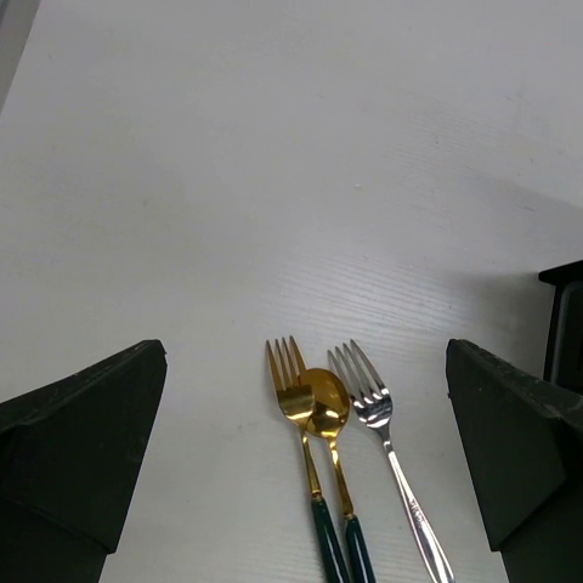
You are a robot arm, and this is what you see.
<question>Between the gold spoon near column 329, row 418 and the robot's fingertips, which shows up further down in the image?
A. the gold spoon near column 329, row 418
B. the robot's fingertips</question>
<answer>A.</answer>
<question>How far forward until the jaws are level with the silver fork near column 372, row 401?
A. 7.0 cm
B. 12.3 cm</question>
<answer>A.</answer>
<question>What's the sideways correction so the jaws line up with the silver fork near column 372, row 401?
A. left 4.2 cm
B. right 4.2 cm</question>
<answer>B.</answer>
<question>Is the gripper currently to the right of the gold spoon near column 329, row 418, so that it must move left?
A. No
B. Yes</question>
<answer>A.</answer>
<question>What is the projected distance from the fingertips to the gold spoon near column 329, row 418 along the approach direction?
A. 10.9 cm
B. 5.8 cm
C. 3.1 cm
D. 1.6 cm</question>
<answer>B.</answer>
